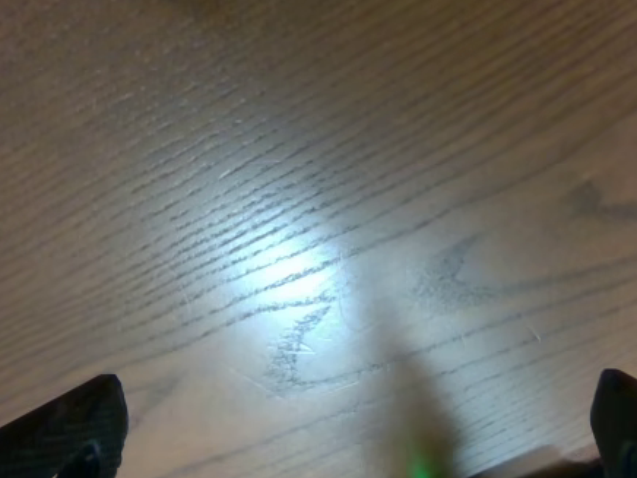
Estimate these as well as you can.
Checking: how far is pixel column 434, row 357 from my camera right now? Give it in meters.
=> I'd estimate 0.245 meters.
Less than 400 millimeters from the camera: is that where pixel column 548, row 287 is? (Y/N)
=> Y
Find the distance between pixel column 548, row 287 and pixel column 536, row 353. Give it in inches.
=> Straight line: 1.7 inches.
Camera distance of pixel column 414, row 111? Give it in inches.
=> Looks like 7.3 inches.
